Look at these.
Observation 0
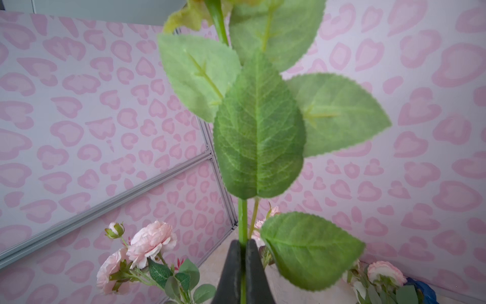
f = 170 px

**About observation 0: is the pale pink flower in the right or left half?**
left

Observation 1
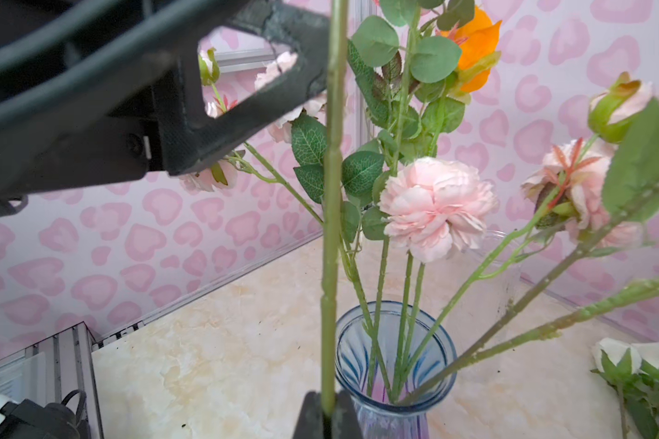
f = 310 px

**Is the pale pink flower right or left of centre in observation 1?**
right

